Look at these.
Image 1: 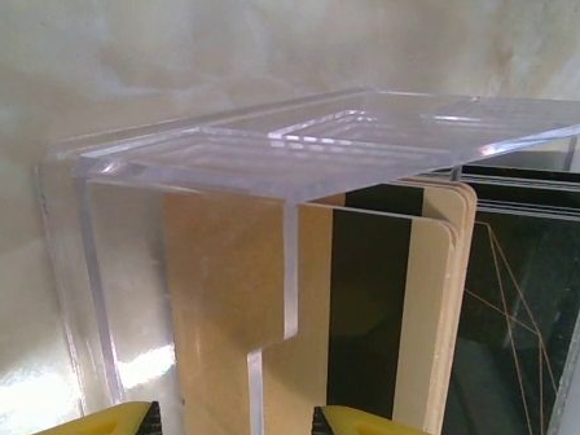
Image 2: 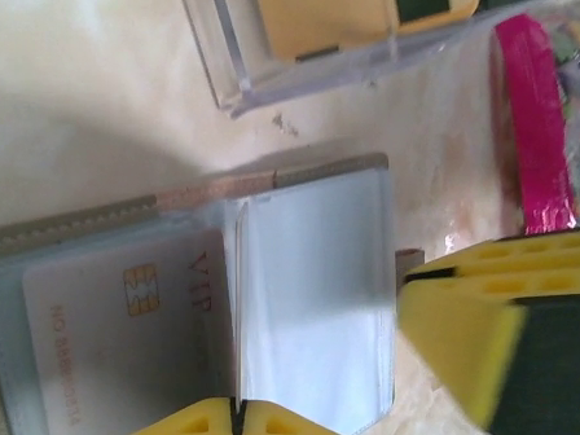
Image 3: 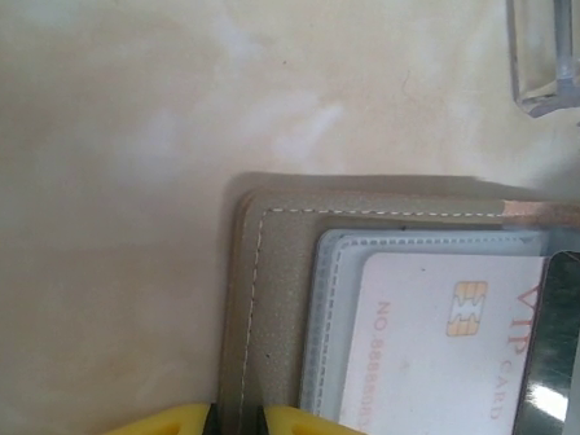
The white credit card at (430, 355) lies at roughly 104 mm from the camera.
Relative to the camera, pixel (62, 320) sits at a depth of 74 mm.
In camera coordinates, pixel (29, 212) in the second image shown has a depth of 103 mm.
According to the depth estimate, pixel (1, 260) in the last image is 68 mm from the camera.
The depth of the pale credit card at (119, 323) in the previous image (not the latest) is 117 mm.
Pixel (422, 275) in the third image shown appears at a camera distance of 100 mm.
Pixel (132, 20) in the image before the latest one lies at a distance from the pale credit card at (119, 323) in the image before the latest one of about 73 mm.
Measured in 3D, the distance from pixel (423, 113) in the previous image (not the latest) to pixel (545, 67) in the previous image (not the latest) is 99 mm.
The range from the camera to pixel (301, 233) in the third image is 89 mm.
